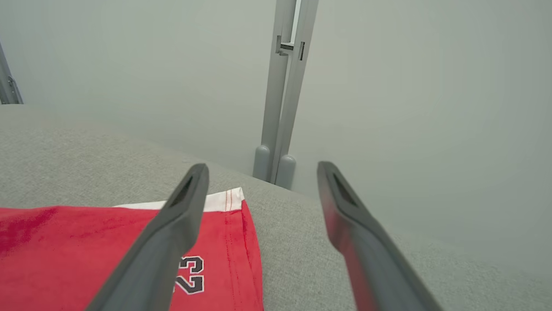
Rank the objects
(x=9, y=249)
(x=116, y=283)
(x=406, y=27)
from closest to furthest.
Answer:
(x=116, y=283) < (x=9, y=249) < (x=406, y=27)

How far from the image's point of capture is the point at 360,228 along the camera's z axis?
0.268ft

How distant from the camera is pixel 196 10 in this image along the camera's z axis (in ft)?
1.921

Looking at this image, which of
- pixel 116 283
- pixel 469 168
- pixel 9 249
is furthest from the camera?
pixel 469 168

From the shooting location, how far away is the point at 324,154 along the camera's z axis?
651 mm

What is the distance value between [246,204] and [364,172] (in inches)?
15.46

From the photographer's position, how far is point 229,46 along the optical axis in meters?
0.604

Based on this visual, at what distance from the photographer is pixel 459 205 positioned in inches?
24.29

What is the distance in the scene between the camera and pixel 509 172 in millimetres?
554

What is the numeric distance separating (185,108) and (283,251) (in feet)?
1.811

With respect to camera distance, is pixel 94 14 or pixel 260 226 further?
pixel 94 14

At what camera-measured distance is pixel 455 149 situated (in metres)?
0.563

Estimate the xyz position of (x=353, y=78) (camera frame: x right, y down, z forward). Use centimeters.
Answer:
(15.5, -15.4, 55.2)

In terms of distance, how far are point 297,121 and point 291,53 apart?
0.150 metres

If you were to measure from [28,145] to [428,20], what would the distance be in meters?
0.669

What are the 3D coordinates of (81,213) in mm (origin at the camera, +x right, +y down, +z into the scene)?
(-188, 56, 247)

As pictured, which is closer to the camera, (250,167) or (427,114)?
(427,114)

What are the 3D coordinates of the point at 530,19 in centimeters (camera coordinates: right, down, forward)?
(39.8, -21.3, 43.4)

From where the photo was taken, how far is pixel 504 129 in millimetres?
521

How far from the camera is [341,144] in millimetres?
627

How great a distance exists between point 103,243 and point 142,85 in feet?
1.982

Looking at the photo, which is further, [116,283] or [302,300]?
[302,300]

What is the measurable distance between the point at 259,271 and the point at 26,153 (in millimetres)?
364
